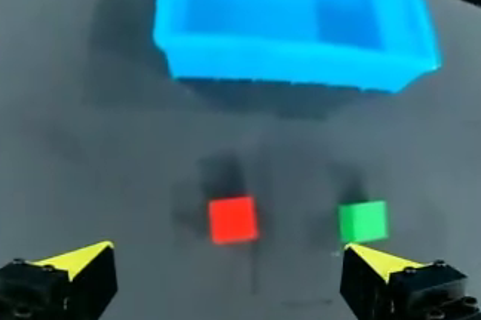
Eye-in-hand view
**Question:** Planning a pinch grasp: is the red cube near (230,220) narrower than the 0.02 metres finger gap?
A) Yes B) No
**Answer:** B)

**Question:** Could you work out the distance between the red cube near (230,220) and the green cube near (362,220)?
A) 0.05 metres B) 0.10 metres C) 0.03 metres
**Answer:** B)

